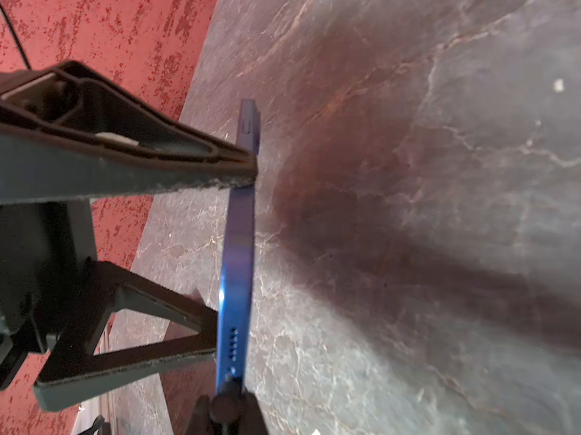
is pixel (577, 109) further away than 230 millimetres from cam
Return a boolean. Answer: false
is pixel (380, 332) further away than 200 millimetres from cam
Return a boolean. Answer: false
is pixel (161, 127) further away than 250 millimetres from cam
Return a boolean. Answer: false
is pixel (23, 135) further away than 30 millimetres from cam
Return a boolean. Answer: true
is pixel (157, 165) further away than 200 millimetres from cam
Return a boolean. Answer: false
